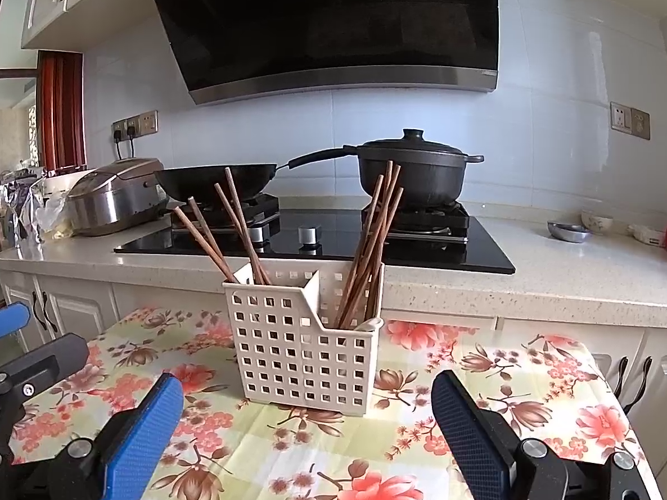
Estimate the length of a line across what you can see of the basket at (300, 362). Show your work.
Real size ≈ 16.2 cm
Edges: (298, 406), (302, 260)
Apparent size = √((302 - 298)² + (406 - 260)²) = 146 px
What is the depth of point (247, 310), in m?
0.333
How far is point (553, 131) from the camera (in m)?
0.749
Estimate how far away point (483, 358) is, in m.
0.431
